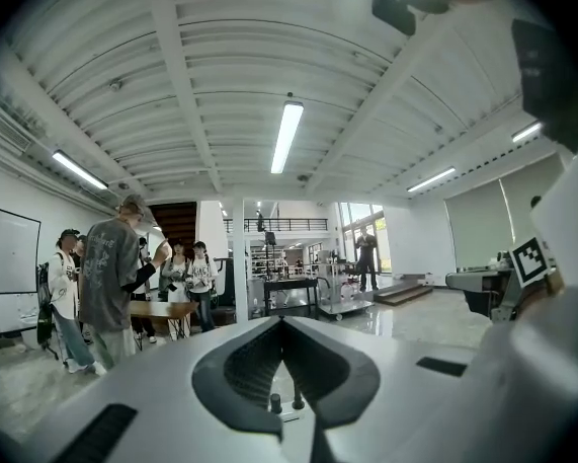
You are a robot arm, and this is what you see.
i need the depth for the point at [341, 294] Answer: About 297.1 cm.
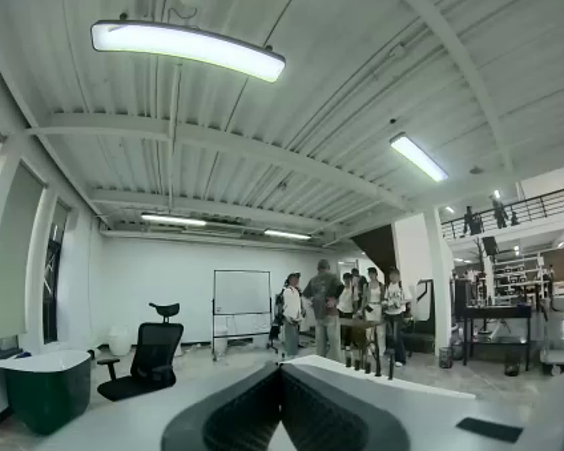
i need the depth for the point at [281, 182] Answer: About 317.0 cm.
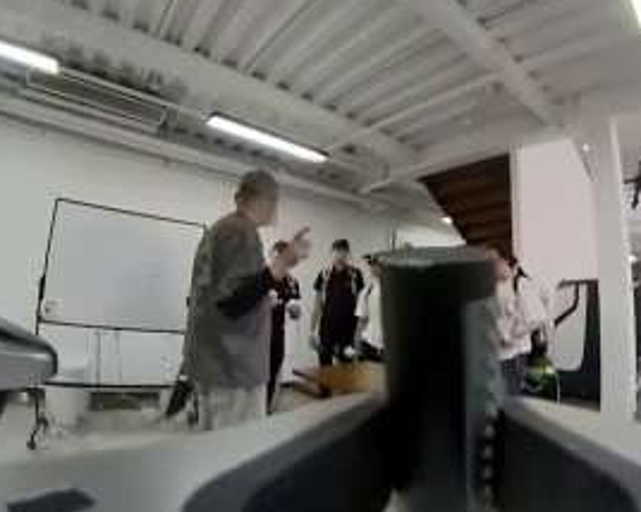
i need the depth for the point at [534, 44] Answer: About 186.9 cm.
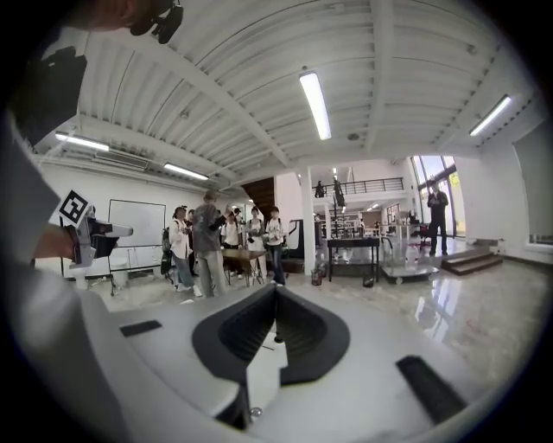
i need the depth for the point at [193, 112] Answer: About 145.0 cm.
